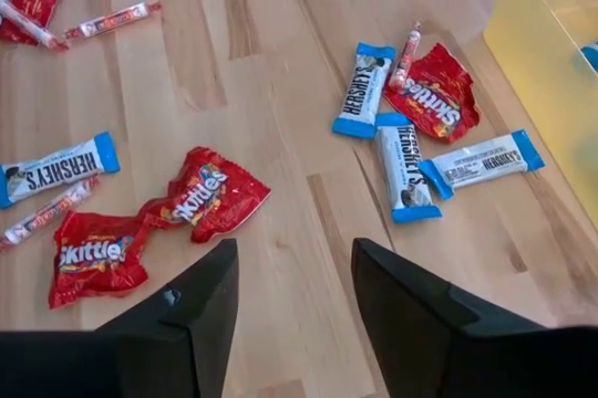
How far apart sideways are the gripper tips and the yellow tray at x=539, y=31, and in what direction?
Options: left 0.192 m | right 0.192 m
right 0.192 m
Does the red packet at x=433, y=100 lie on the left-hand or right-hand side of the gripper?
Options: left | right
right
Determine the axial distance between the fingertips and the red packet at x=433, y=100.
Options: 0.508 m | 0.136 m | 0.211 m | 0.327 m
0.211 m
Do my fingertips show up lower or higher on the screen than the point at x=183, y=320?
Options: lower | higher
higher
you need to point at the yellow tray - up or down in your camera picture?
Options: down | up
up
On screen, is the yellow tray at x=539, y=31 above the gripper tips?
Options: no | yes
yes
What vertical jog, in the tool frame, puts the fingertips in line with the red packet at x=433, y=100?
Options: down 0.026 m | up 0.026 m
up 0.026 m
